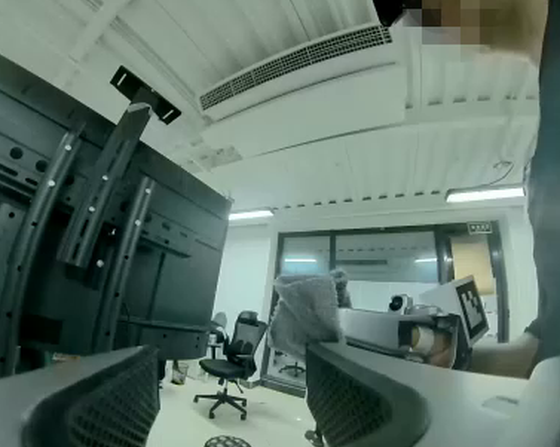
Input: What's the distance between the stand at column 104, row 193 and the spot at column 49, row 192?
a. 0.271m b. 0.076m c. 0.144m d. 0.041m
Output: c
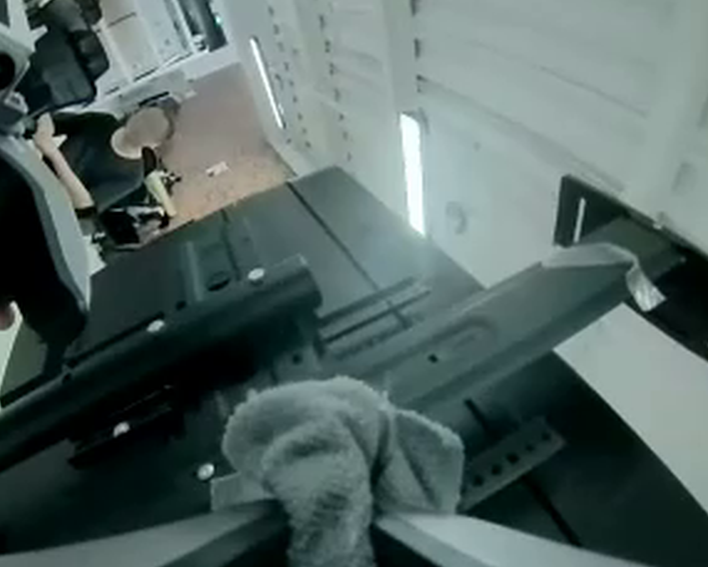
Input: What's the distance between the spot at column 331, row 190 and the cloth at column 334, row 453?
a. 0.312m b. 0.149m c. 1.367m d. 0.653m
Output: d
